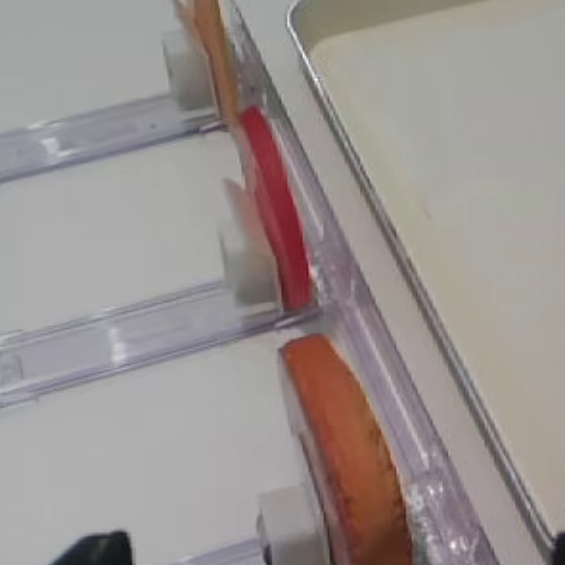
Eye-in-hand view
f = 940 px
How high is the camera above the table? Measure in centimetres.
31.9 cm

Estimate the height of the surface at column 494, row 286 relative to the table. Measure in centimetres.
0.0 cm

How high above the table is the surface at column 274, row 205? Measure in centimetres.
7.1 cm

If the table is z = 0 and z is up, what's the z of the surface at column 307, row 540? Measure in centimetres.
4.1 cm

